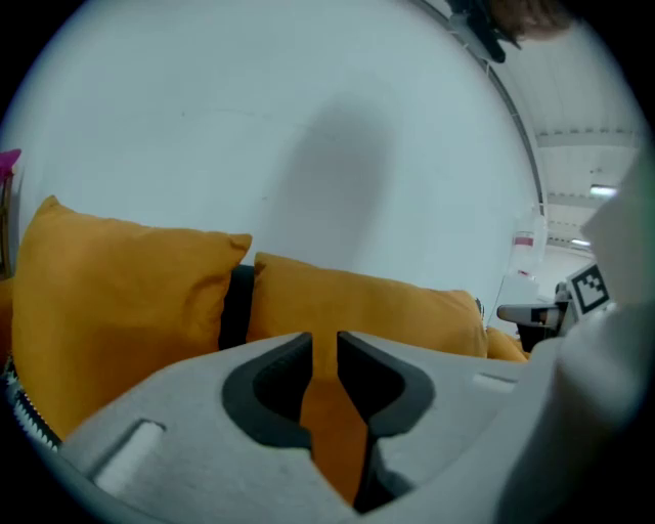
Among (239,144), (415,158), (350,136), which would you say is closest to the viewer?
(239,144)

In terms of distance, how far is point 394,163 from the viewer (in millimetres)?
323

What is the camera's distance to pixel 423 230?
1.261 ft

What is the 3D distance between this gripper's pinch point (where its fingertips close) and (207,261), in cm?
13.3

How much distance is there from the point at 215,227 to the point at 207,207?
41 mm

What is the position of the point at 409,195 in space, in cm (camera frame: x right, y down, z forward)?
(21.0, -16.6, 35.2)

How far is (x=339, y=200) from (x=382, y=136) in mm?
205

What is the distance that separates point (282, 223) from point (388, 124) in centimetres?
36.1

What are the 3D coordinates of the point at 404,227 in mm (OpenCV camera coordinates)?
(195, -83, 362)

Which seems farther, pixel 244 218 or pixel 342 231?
pixel 342 231

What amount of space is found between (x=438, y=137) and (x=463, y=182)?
188mm

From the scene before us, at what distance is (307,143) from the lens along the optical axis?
0.852ft

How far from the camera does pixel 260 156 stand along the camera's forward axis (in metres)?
0.240

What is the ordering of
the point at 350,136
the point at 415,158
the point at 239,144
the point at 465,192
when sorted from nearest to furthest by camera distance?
the point at 239,144, the point at 350,136, the point at 415,158, the point at 465,192

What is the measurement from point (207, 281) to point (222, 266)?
0.070 feet

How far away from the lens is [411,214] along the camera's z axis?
0.363 meters

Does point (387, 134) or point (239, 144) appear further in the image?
point (387, 134)

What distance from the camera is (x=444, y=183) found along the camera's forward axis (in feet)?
1.268

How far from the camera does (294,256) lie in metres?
0.294

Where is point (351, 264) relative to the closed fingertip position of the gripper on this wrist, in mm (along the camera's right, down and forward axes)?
(44, -44, 223)

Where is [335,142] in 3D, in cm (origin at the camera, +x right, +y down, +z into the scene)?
(1.5, -24.4, 27.4)

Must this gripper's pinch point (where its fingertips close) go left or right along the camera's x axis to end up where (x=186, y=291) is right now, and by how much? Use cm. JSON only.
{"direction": "left", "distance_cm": 12.8}

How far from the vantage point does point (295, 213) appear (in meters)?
0.280

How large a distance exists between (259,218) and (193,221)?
0.412 ft

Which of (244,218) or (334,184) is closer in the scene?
(244,218)

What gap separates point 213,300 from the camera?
0.130m
